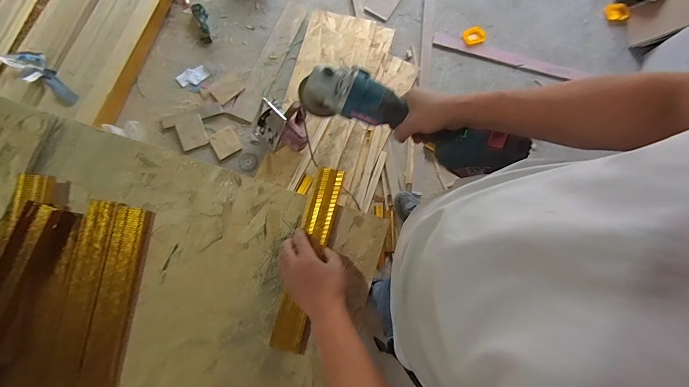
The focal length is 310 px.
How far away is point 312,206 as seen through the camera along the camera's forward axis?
542mm

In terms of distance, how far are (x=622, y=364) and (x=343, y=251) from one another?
42.3 cm

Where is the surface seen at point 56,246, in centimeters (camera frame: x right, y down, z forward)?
(-47.9, 8.8, 52.3)

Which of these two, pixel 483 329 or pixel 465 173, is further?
pixel 465 173

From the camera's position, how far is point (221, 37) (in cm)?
152.1

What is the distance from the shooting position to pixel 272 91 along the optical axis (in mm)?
1458

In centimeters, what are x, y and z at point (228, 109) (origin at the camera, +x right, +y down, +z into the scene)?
(-53.9, -39.0, 145.4)

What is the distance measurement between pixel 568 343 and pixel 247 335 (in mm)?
480

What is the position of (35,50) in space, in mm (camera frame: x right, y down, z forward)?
(-1376, -639, 1397)

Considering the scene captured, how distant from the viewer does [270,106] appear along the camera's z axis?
4.109 feet

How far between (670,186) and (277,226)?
488 mm

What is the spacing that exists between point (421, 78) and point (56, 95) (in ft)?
5.04

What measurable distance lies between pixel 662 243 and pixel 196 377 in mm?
602

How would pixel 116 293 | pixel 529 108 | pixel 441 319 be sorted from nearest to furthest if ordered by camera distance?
pixel 441 319 < pixel 529 108 < pixel 116 293

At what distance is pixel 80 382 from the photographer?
0.50 m

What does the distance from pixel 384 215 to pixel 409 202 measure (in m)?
0.12

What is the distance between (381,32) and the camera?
4.915ft

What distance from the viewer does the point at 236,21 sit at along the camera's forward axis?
1.54 meters

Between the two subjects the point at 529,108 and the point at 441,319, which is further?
the point at 529,108

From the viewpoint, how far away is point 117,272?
1.715ft

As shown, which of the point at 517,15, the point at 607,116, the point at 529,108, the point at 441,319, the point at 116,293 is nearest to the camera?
the point at 441,319

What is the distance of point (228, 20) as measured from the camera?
1.54 meters
